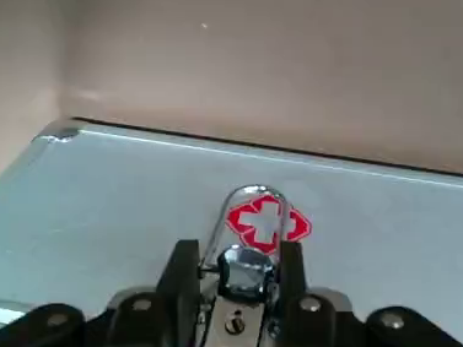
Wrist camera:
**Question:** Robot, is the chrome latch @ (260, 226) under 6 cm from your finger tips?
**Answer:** Yep

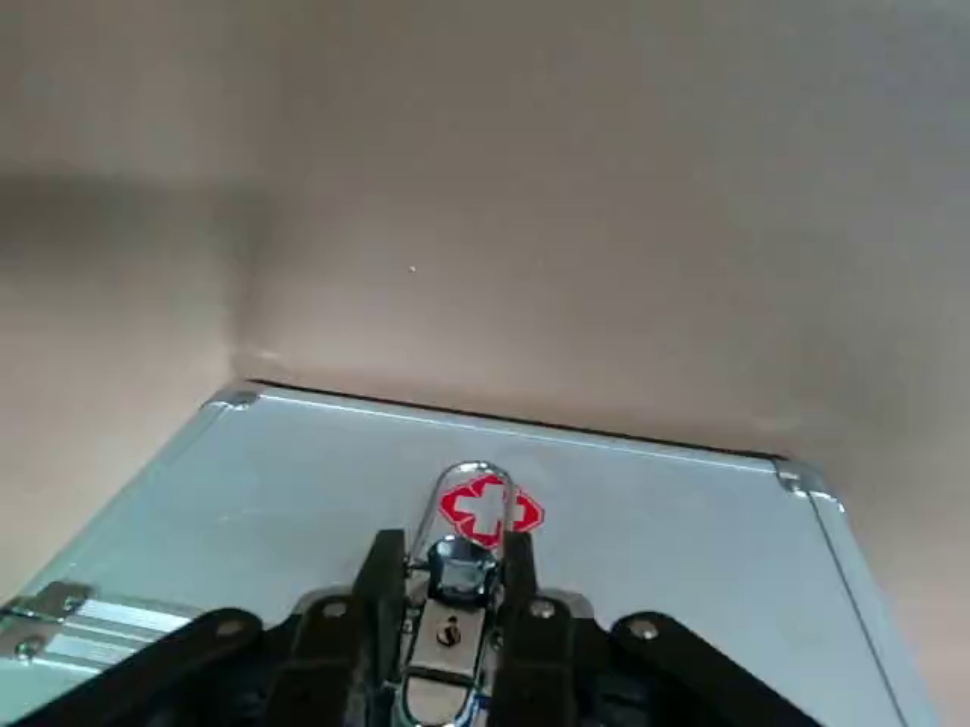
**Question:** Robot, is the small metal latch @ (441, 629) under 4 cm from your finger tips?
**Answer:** Yep

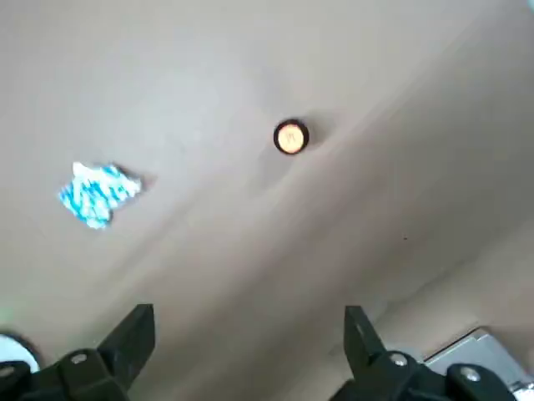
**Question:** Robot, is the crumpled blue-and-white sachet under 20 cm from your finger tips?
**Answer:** Nope

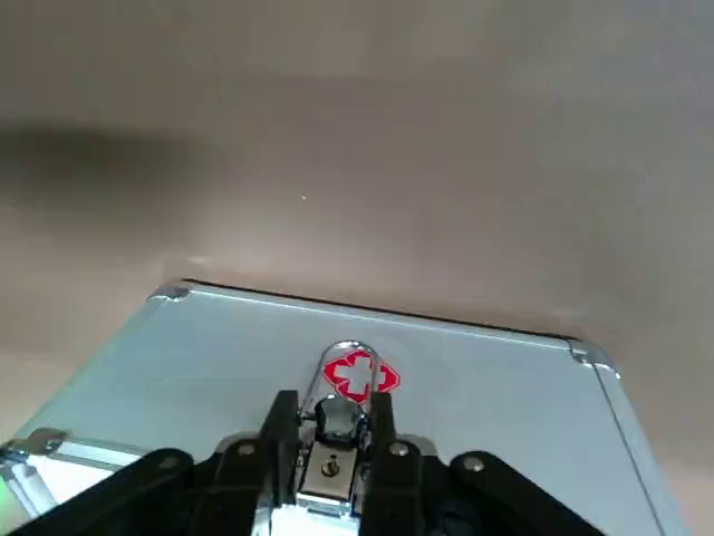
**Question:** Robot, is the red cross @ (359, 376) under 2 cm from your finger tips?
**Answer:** Nope

